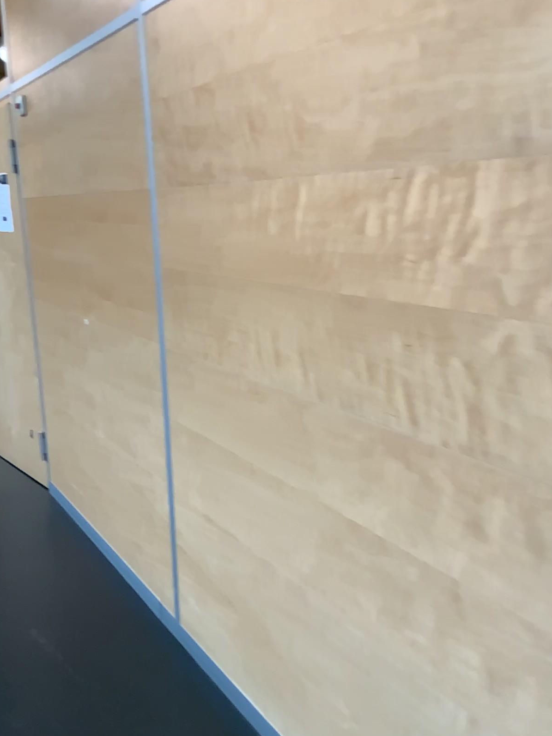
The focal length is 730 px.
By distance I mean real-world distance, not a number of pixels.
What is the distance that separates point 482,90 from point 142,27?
1361 mm

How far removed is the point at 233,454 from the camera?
6.74 feet

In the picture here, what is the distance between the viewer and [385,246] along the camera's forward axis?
1388 mm

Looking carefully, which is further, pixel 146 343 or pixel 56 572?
pixel 56 572

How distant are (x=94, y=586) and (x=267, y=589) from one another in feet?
4.04

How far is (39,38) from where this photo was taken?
3070 mm

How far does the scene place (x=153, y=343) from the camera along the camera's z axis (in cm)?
242

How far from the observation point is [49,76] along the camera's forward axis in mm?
2992

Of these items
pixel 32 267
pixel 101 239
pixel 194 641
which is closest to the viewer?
pixel 194 641

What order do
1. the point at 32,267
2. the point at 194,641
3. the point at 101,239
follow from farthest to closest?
the point at 32,267 → the point at 101,239 → the point at 194,641

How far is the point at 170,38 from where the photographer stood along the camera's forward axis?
2.02 m

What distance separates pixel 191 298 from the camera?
215 cm

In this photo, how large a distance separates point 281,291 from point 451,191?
0.58m

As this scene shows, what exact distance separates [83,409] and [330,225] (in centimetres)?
202

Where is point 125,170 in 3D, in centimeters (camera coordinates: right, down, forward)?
(-51, -67, 246)

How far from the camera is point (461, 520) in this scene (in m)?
1.32

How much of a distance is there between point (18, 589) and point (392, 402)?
2.11 metres

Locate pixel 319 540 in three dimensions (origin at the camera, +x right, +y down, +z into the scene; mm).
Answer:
(103, 408, 1738)

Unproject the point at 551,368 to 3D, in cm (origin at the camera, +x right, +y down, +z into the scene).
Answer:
(41, 0, 111)

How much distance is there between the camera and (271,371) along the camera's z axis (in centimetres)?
181

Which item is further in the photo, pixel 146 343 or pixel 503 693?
pixel 146 343

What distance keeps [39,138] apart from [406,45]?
242 cm

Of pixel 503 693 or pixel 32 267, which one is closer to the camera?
pixel 503 693
